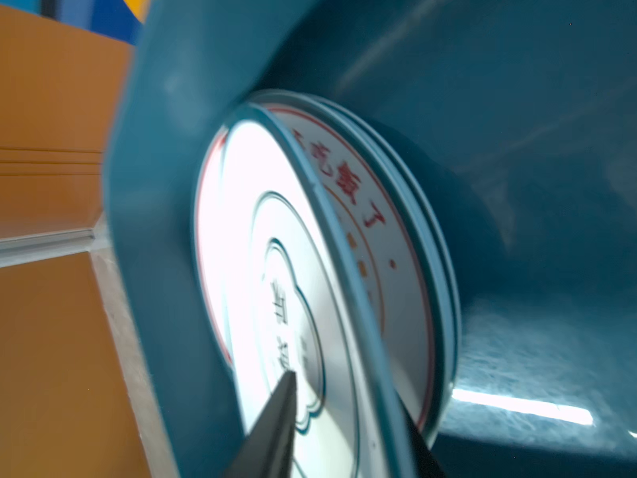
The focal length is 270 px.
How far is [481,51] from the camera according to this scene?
0.282ft

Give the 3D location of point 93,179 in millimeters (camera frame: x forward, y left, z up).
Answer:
(448, 357, 89)

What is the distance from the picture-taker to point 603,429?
3.34 inches

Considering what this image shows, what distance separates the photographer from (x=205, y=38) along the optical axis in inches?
4.01

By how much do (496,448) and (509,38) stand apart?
14.5 cm

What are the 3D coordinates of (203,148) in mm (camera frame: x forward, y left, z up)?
(168, 70, 52)

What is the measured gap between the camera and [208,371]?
202mm

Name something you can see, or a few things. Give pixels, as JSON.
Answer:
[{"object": "sunburst plate", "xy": [357, 198]}]

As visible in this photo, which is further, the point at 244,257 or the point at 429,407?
the point at 244,257

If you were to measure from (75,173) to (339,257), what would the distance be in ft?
1.684

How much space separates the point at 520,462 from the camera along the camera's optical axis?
104mm

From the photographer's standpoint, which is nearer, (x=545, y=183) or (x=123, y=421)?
(x=545, y=183)

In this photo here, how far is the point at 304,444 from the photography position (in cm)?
11.4

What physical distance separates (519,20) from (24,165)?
517mm

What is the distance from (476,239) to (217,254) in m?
0.148

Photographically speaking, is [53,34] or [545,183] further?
[53,34]

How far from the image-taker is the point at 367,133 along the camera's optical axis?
97 millimetres

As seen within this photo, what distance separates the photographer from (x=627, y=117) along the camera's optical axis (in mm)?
68
